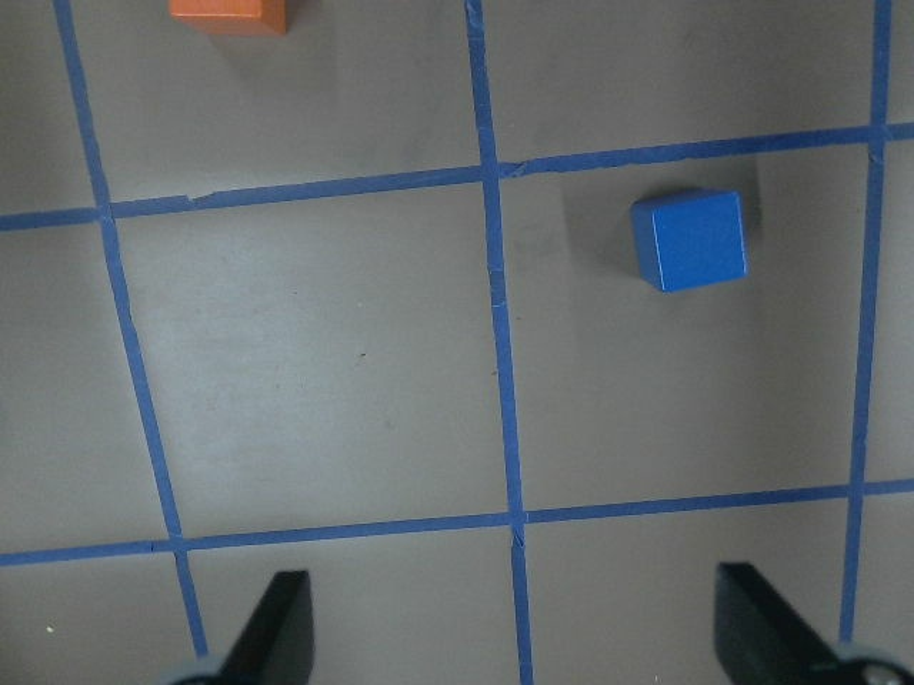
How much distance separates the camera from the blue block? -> Approx. 14.6 in.
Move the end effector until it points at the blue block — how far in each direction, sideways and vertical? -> Right 4.6 in, up 3.5 in.
